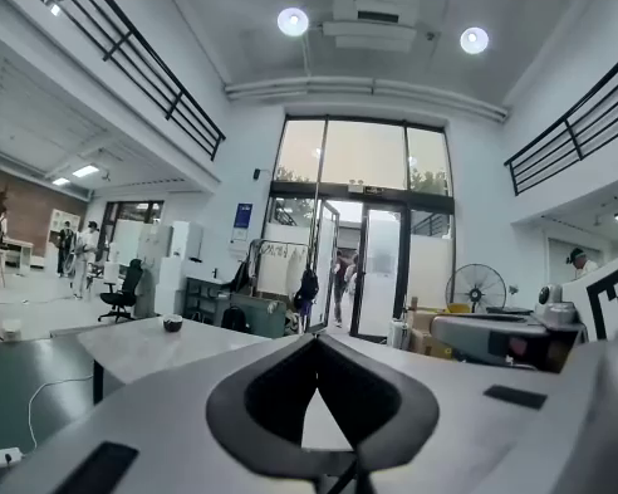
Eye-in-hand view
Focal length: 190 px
point (367, 182) depth (from camera)	338 cm
point (347, 140) → point (415, 131) length	157 cm
point (214, 201) camera distance	343 cm
point (178, 205) z-depth	356 cm
viewer distance to point (451, 228)	303 cm
